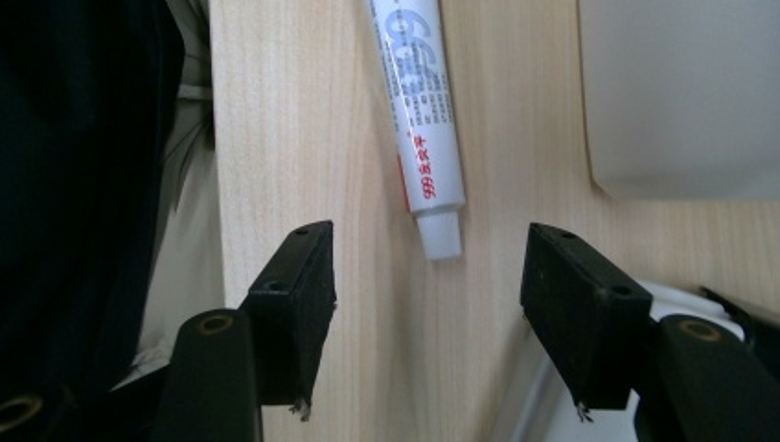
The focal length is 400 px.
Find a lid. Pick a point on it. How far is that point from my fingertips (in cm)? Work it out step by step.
Where the fingertips would meet: at (420, 251), depth: about 11.2 cm
Lid: at (440, 227), depth: about 14.2 cm
Ahead = object depth - fingertip depth = 14.2 - 11.2 = 3.0 cm
Right of the fingertips: about 0.9 cm
Down from the fingertips: about -0.6 cm
Distance = sqrt(ahead^2 + right^2 + down^2) = sqrt(3.0^2 + 0.9^2 + (-0.6)^2) = 3.2 cm
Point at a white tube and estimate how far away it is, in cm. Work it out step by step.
Pixel: (407, 23)
Opposite edges: (396, 131), (454, 120)
Size in the image = sqrt((454 - 396)^2 + (131 - 120)^2) = 59 px
Physical size: about 2.1 cm
Depth = focal length * physical size / size in the image = 400 * 2.1 / 59 = 14.2 cm
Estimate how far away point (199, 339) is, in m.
0.063
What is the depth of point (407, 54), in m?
0.142
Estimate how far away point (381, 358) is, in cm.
16.1
